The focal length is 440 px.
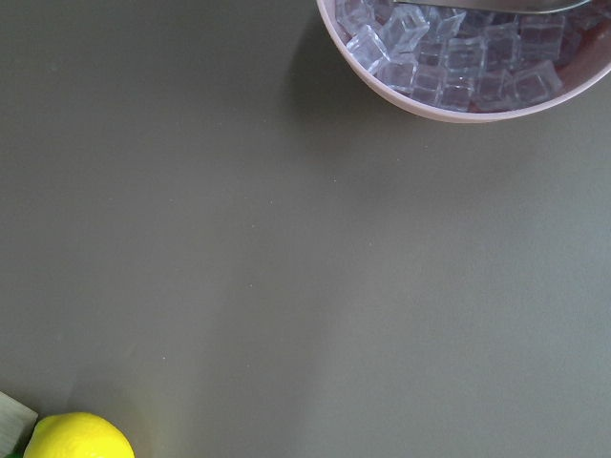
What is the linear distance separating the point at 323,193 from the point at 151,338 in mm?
188

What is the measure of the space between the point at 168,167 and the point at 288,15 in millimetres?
162

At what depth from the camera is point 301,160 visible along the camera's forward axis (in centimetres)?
36.1

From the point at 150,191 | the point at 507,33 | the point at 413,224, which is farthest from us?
the point at 150,191

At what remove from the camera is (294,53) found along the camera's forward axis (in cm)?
36.5

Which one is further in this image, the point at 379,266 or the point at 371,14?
the point at 379,266

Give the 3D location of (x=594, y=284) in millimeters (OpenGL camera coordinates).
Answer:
(218, -43, -334)

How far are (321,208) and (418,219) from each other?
0.078 m

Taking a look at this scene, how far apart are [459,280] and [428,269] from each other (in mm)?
25

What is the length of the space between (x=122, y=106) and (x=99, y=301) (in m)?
0.169

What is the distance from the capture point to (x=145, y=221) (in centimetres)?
37.4

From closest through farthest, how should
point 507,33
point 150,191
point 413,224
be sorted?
point 507,33
point 413,224
point 150,191

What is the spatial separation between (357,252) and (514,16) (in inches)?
7.70

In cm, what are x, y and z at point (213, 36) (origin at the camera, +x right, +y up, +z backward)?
(-7.9, 16.2, -37.3)

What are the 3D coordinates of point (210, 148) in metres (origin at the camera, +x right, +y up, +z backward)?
(-0.081, 0.066, -0.370)

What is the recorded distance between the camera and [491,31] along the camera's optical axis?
0.959ft

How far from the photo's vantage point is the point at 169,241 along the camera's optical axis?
1.219ft

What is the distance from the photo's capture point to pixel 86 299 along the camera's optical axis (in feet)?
1.241

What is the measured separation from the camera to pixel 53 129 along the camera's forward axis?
0.386 metres

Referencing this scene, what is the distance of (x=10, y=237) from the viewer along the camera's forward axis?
0.388 metres

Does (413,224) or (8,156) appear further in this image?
(8,156)

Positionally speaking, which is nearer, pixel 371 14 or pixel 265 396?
pixel 371 14

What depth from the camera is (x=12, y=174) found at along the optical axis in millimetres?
389
